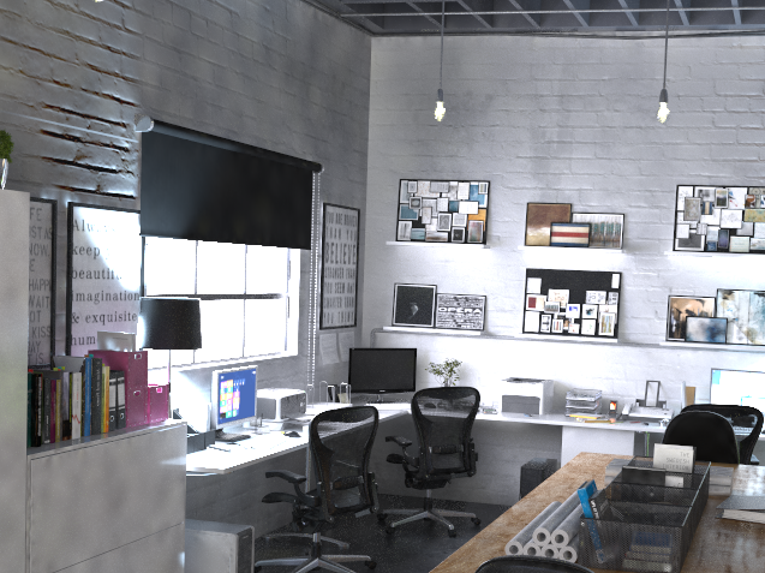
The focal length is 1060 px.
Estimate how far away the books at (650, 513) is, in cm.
365.7
